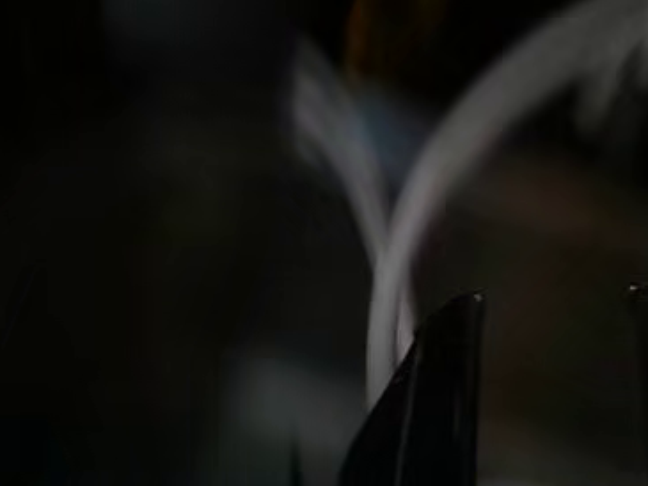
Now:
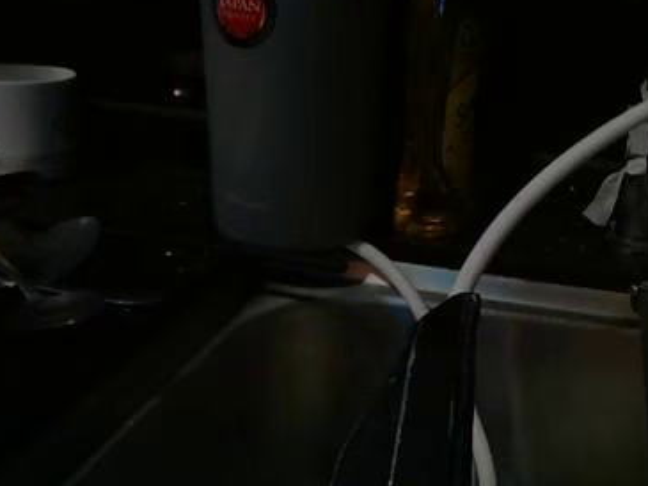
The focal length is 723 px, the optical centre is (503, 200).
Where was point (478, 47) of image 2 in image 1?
out of view
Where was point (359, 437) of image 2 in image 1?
on the gripper
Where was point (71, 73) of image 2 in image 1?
out of view
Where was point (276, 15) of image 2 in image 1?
out of view
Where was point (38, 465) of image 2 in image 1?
out of view
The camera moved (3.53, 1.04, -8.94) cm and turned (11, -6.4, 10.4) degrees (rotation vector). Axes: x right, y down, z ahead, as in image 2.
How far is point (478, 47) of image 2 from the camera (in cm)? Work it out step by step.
In image 1: out of view, so can't triangulate
Depth by eye ≈ 50.3 cm
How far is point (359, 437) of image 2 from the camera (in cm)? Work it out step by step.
In image 1: it moves with the camera, so can't triangulate
Depth by eye ≈ 7.4 cm
